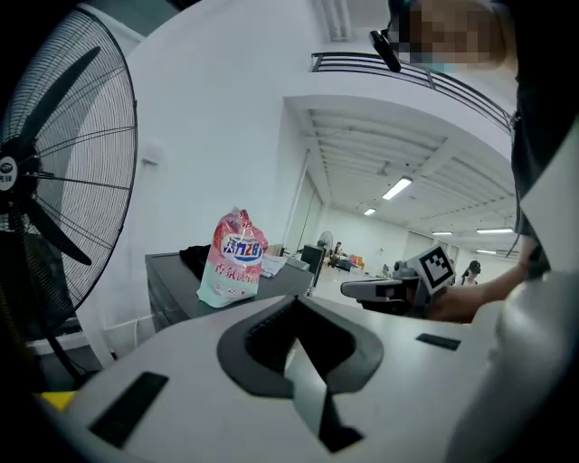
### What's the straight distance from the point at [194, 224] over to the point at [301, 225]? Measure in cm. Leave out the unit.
287

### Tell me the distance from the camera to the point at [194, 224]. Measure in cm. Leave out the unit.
79

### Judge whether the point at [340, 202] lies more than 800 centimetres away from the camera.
No.

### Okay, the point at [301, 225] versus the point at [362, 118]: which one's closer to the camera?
point at [362, 118]

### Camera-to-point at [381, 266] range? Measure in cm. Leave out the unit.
402

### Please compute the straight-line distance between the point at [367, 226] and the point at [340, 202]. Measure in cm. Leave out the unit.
125

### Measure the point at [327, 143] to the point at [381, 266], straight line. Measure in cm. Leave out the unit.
407

